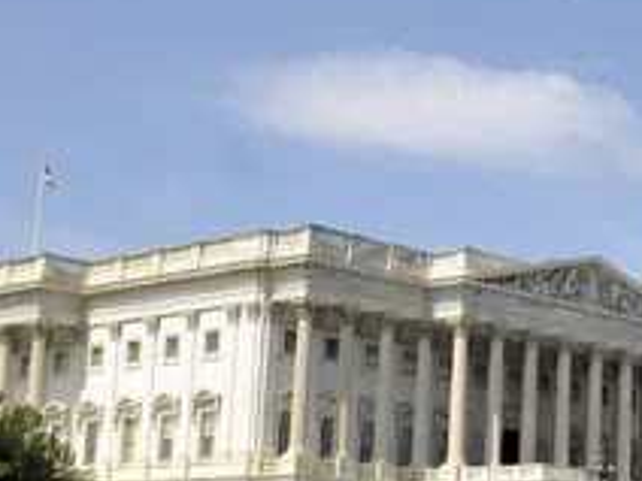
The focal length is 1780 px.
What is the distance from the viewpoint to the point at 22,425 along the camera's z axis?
3003 inches

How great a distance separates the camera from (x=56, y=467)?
3083 inches

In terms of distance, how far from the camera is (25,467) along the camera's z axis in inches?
2942

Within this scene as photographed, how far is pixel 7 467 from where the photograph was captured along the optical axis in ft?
236

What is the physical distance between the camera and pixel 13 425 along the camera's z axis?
248 ft
